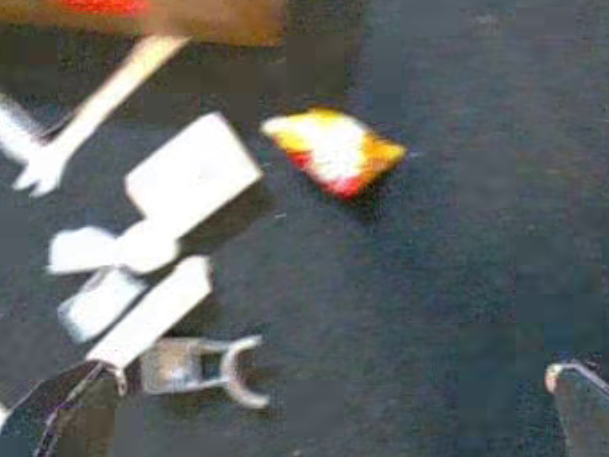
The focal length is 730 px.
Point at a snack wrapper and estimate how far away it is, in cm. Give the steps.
Location: (330, 151)
Opposite edges: (276, 116), (381, 178)
Apparent size = √((381 − 276)² + (178 − 116)²) = 122 px
True size ≈ 12.0 cm
Depth = focal length × true size ÷ apparent size = 730 × 12.0 ÷ 122 = 71.8 cm
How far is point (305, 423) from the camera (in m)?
0.694
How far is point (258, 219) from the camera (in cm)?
72.6
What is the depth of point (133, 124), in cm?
76.9
